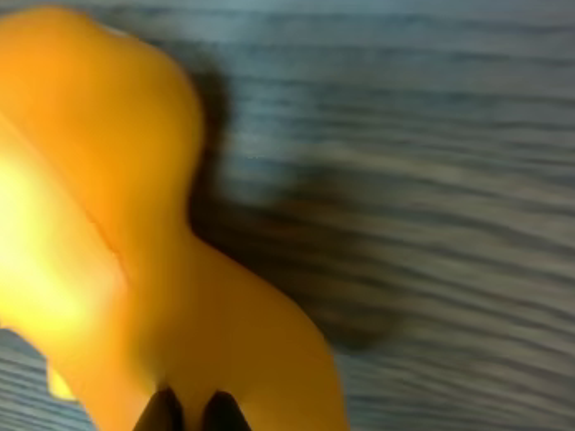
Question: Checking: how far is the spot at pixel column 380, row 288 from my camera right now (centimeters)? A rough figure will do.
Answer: 16 centimeters

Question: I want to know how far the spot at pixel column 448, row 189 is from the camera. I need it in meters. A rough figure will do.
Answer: 0.15 meters

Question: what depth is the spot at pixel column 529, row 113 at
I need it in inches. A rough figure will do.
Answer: 6 inches

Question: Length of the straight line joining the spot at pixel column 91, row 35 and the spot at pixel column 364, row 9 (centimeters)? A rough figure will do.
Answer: 7 centimeters

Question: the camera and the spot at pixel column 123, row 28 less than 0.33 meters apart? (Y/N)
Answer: Y

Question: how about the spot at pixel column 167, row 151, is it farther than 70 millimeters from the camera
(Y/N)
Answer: Y

